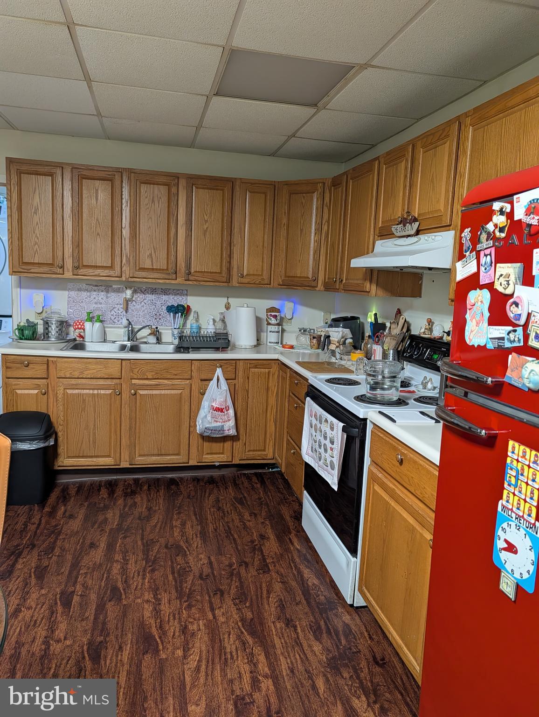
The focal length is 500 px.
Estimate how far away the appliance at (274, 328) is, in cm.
400.5
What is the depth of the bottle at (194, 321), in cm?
381.7
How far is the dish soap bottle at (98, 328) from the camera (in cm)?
381.8
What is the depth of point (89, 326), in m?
3.770
